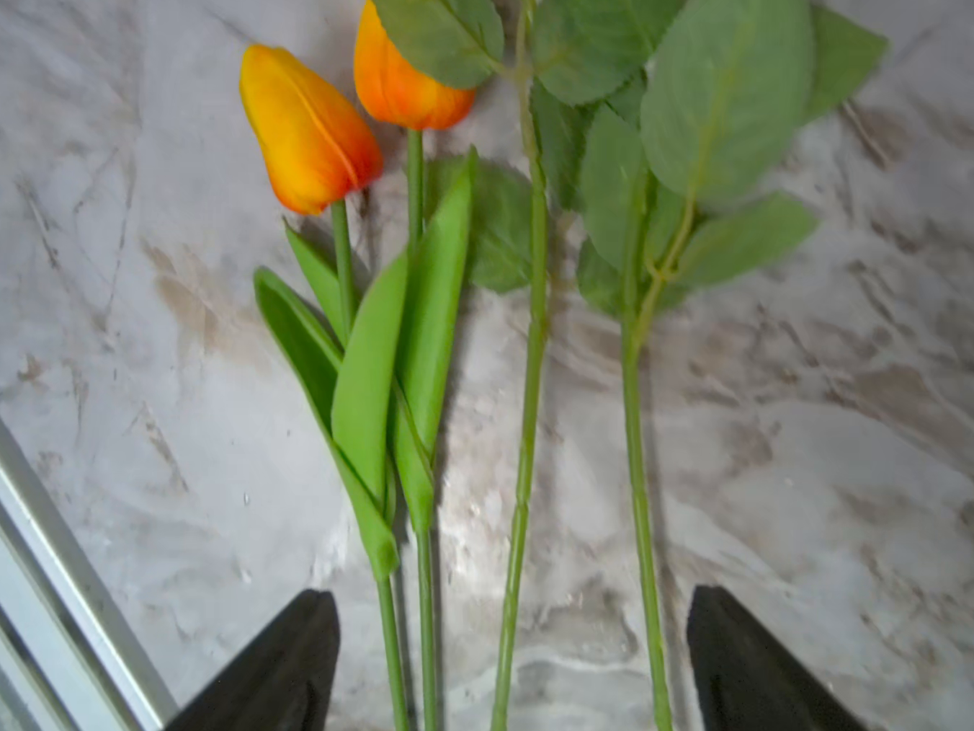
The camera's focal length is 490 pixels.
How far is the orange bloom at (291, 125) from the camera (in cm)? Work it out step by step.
Actual size ≈ 2.7 cm
Edges: (259, 142), (345, 99)
Apparent size = √((345 - 259)² + (142 - 99)²) = 96 px
Depth = focal length · actual size / apparent size = 490 · 2.7 / 96 = 13.8 cm
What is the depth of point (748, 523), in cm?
17.1
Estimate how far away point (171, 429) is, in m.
0.191
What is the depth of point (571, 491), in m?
0.177
